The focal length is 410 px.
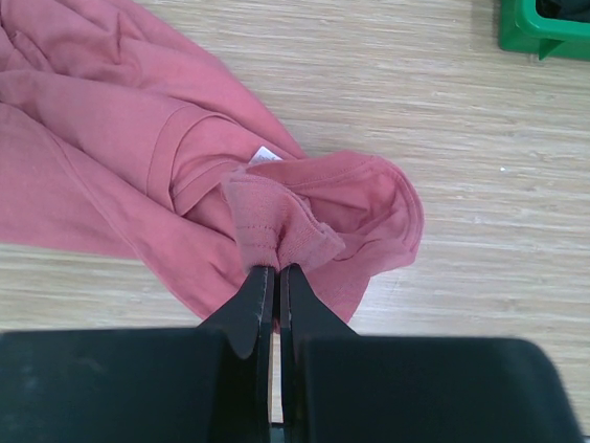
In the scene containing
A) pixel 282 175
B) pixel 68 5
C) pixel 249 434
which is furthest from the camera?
pixel 68 5

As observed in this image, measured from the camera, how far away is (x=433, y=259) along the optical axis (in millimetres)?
375

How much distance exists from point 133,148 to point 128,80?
0.223 feet

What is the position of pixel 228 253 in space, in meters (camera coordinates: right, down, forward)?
(-0.055, 0.027, 0.341)

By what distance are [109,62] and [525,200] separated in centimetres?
39.9

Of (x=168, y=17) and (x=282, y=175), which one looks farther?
(x=168, y=17)

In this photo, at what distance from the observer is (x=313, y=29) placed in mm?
387

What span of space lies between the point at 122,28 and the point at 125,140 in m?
0.107

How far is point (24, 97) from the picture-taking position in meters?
0.324

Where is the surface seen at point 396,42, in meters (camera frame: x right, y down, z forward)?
(0.097, -0.170, 0.391)

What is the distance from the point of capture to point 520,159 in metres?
0.389

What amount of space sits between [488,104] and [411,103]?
0.244 feet

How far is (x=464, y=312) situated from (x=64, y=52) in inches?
16.60

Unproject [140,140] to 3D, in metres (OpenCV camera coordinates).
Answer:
(-0.126, -0.066, 0.331)

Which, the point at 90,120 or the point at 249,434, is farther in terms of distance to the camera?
the point at 90,120

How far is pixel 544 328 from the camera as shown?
1.235 feet

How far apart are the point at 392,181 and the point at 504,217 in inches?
5.53

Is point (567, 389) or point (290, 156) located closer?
point (290, 156)

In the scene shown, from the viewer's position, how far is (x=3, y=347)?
34 millimetres

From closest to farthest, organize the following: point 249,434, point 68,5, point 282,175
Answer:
point 249,434, point 282,175, point 68,5

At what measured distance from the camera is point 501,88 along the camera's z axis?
39.5 centimetres

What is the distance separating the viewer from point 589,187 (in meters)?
0.392

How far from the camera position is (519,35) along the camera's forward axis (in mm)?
368
